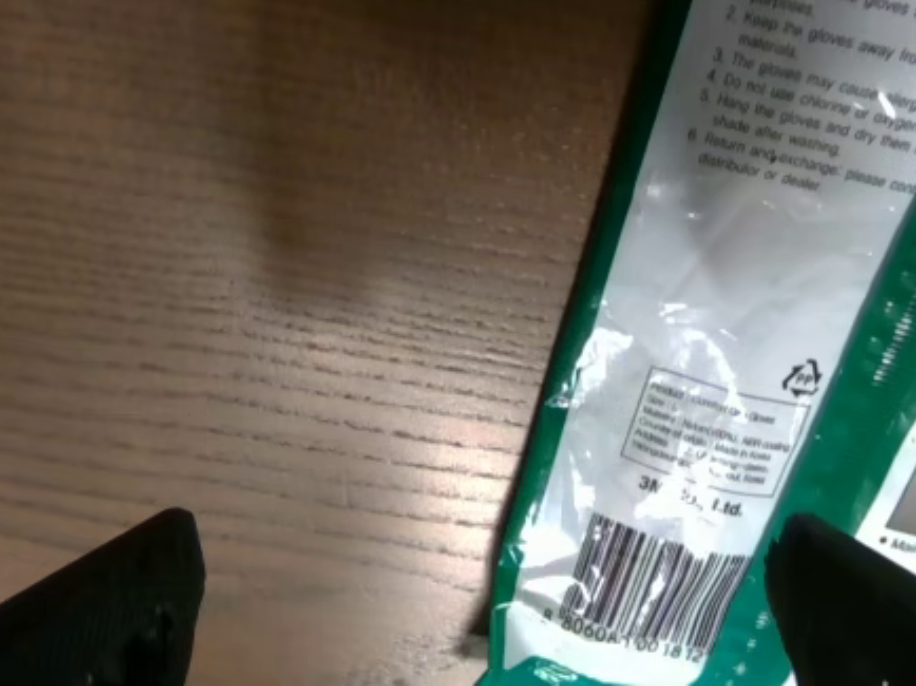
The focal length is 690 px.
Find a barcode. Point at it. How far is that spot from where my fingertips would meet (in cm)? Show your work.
Where the fingertips would meet: at (474, 549), depth ≈ 9.5 cm
Barcode: at (653, 592), depth ≈ 15.2 cm
Forward = object depth − fingertip depth = 15.2 − 9.5 = 5.7 cm
Right of the fingertips ≈ 3.9 cm
Down from the fingertips ≈ 3.0 cm
Total distance = √(forward² + right² + down²) = √(5.7² + 3.9² + 3.0²) = 7.5 cm
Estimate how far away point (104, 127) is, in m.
0.130
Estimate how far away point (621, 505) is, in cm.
14.7
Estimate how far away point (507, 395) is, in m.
0.152
